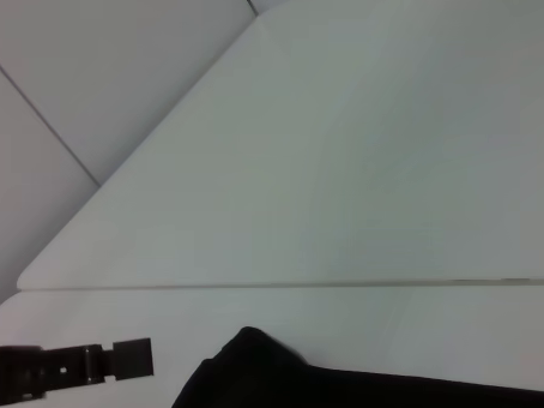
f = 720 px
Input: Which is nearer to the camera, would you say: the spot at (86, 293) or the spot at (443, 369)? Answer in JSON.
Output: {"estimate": "spot at (443, 369)"}
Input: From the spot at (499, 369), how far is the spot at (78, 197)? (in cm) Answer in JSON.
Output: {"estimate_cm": 65.9}
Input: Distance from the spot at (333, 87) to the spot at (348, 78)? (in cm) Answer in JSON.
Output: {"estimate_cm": 1.7}
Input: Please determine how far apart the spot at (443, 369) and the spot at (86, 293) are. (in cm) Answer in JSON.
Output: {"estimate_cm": 40.6}
